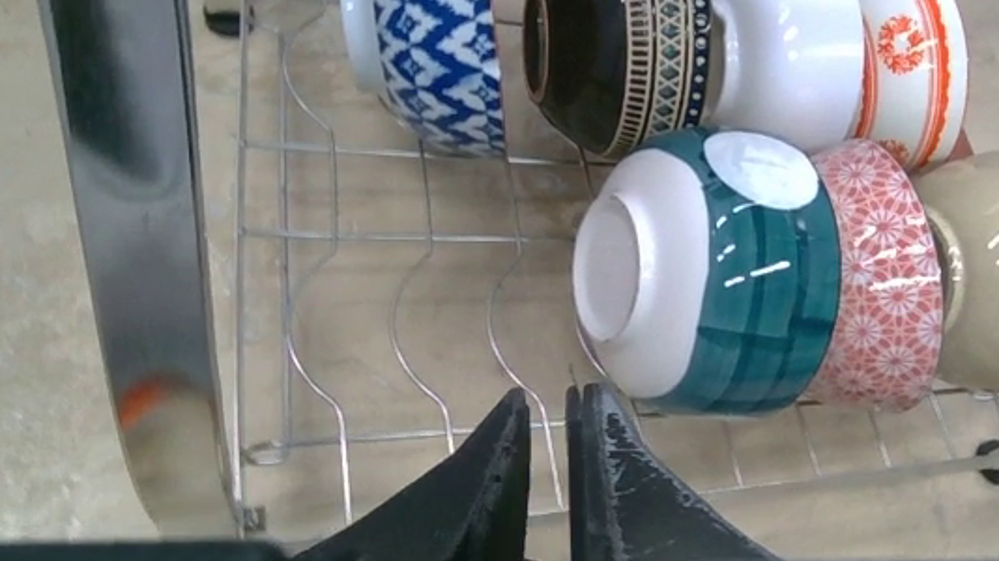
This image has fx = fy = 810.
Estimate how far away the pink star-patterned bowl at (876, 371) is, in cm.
31.2
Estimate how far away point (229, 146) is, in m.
0.372
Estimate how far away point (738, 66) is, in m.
0.356
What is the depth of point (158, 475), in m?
0.180
